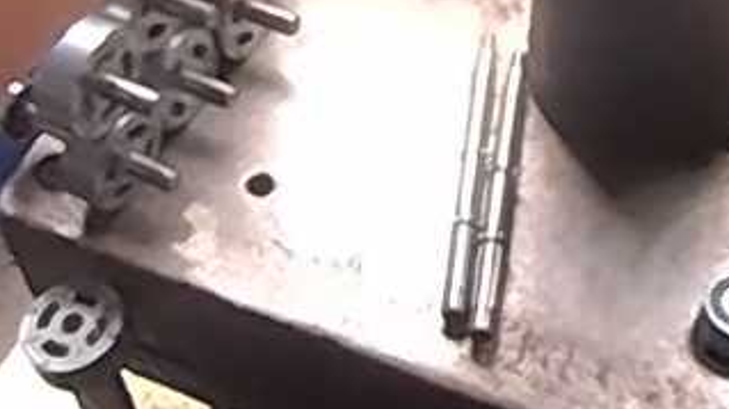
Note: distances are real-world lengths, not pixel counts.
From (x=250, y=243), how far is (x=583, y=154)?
0.163 metres

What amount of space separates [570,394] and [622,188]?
0.363 feet

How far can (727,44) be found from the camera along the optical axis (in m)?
0.600

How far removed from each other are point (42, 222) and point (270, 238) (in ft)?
0.370

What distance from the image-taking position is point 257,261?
2.025 feet

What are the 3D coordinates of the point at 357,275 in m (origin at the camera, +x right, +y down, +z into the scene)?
(-0.003, 0.032, 0.610)

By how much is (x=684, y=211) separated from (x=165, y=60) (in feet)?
0.821

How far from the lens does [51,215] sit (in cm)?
64.2

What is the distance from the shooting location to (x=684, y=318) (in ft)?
1.925

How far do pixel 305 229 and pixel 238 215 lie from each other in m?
0.033

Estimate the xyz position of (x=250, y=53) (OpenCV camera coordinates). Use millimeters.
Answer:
(-58, -77, 680)

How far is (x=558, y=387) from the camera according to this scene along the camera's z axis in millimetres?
571

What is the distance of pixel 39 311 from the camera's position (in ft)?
2.091

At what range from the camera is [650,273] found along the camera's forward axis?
606 mm

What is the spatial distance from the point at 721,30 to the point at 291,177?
207 mm

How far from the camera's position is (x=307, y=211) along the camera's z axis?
0.630 meters

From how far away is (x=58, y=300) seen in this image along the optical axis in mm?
641

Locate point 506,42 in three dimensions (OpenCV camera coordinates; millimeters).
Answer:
(71, -82, 675)
